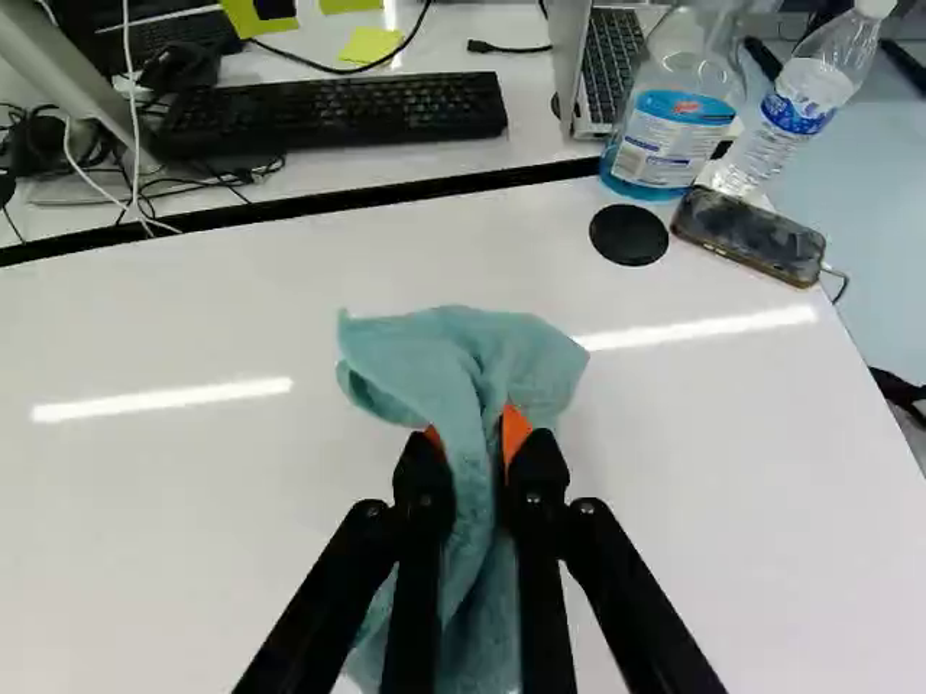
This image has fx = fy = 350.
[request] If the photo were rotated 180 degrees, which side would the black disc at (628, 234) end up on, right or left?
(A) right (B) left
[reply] (B) left
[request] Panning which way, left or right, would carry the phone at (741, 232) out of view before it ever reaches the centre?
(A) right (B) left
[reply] (B) left
